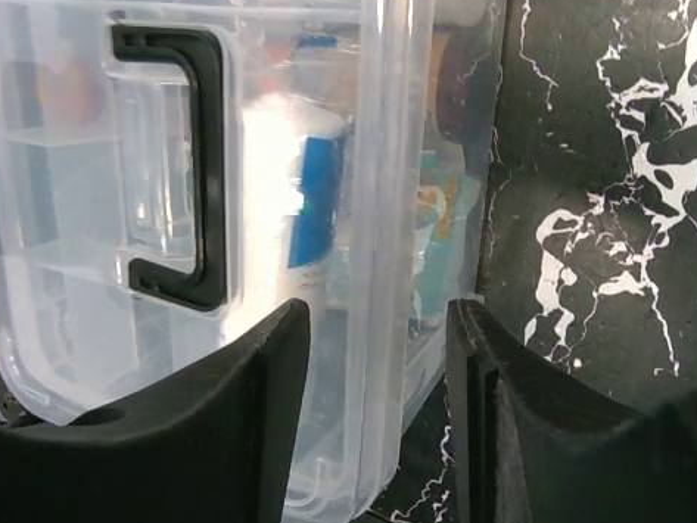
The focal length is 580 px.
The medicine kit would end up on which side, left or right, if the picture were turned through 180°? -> right
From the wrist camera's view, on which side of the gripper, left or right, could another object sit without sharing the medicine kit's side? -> right
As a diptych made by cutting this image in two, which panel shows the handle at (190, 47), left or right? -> left
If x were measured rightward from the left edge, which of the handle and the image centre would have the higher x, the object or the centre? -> the centre
